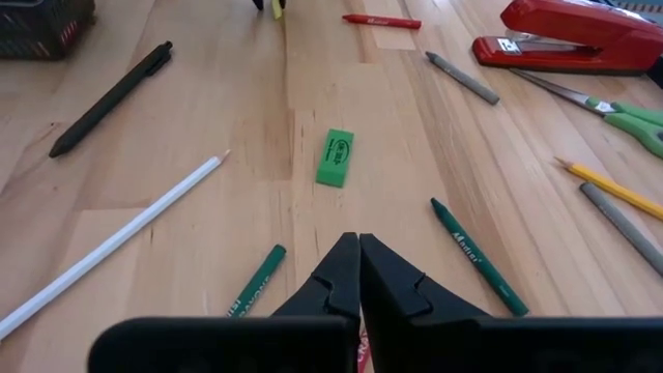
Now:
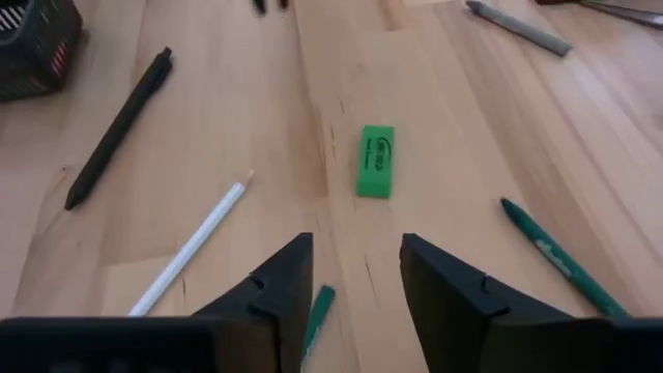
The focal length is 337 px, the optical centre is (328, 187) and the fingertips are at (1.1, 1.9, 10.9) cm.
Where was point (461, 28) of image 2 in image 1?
[419, 70]
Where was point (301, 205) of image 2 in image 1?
[267, 182]
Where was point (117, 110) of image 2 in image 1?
[112, 84]
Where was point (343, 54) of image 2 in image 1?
[321, 73]
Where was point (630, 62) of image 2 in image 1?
[542, 120]
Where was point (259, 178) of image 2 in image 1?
[233, 156]
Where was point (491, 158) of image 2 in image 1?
[428, 168]
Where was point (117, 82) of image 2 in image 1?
[116, 62]
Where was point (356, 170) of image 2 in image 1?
[318, 162]
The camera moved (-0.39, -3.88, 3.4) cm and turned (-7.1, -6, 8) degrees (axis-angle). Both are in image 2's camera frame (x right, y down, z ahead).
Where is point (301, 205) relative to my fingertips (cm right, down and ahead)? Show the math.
Same point in image 1: (267, 182)
Lens distortion: small
Without the rotation = (267, 182) rotated by (7.1, 6, -8) degrees = (299, 146)
Parallax in y = 146 - 205 = -59 px
Pixels from centre = 146 - 187 = -41 px
Depth = (focal length * move down - pixels from centre * move ahead) / parallax = (337 * (-3.88) - (-41) * 3.4) / (-59) = (-1307.56 - (-139.4)) / (-59) = -1168.16 / (-59) = 19.8 cm
Right of the camera = (x - centre x) * depth / focal length = (301 - 328) * 19.8 / 337 = -1.6 cm
Down from the camera = (y - centre y) * depth / focal length = (205 - 187) * 19.8 / 337 = 1.1 cm
From the fingertips = (right, down, depth) - fingertips = (-1.6, 1.1, 19.8) - (1.1, 1.9, 10.9) = (-2.7, -0.8, 8.9) cm
Would the fingertips close on that exact spot? no
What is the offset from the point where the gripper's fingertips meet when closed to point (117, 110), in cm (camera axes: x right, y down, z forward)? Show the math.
Same point in image 1: (112, 84)
Lens distortion: small
Without the rotation = (112, 84) rotated by (7.1, 6, -8) degrees = (137, 73)
Parallax in y = 73 - 110 = -37 px
Pixels from centre = 73 - 187 = -114 px
Depth = (focal length * move down - pixels from centre * move ahead) / parallax = (337 * (-3.88) - (-114) * 3.4) / (-37) = (-1307.56 - (-387.6)) / (-37) = -919.96 / (-37) = 24.9 cm
Right of the camera ≈ -15.7 cm
Down from the camera ≈ -5.8 cm
From the fingertips = (right, down, depth) - fingertips = (-15.7, -5.8, 24.9) - (1.1, 1.9, 10.9) = (-16.8, -7.7, 14.0) cm
Would the fingertips close on that exact spot? no
